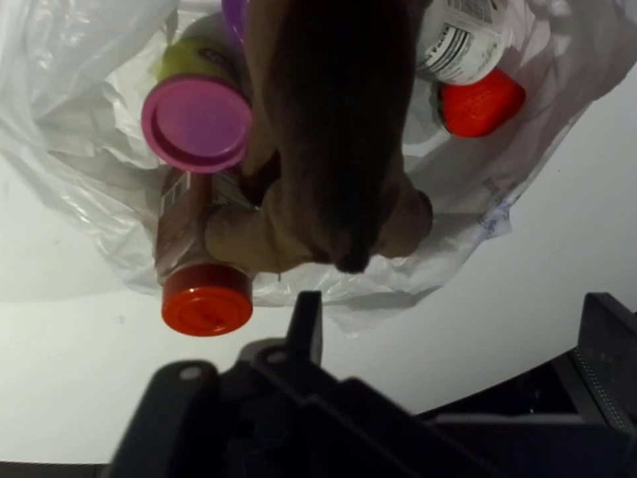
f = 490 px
So how far away from us is point 16,288 in this picture?
Answer: 36.8 cm
I need to know if the pink-lidded Play-Doh tub at 197,123 is closer than 30 cm to the camera. Reply YES or NO.
Answer: YES
Guess how far the strawberry at 482,103 is from the lens.
Answer: 26.2 cm
What's the depth to the red-capped bottle at 207,309?
Answer: 24.3 cm
What distance is the white labelled container at 466,44 from the camera at?
Answer: 22.3 cm
Let me know the depth of the crumpled translucent plastic bag at 81,74.
Answer: 21.5 cm
Depth of the brown plush animal at 340,133 from the viewer?
Answer: 12.9 cm
What's the distance to point 597,168 from the camera position?
Answer: 37.8 cm
